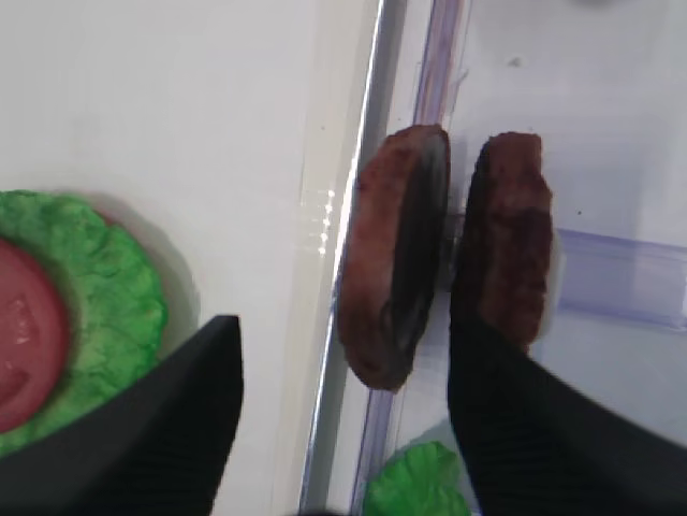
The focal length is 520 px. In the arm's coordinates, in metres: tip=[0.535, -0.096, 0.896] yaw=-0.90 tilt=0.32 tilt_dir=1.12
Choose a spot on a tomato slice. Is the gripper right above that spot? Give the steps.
Tomato slice: at (34, 323)
Spot straight below the gripper: (354, 328)
Offset right in the image: about -0.139 m
Offset up in the image: about -0.017 m
Image right, in the arm's axes = (cos(yaw), sin(yaw)) = (cos(-0.90), sin(-0.90)) = (0.622, -0.783)
Image up, in the arm's axes = (-sin(yaw), cos(yaw)) = (0.783, 0.622)
Move = offset right * image right + offset up * image up = -0.139 * (0.622, -0.783) + (-0.017) * (0.783, 0.622) = (-0.100, 0.098) m
Target = tip + move = (0.535, -0.096) + (-0.100, 0.098) = (0.435, 0.002) m
Distance to move = sqrt((-0.100)^2 + 0.098^2) = 0.140 m
Lined up (within 0.02 m)? 0.140 >= 0.02, so no
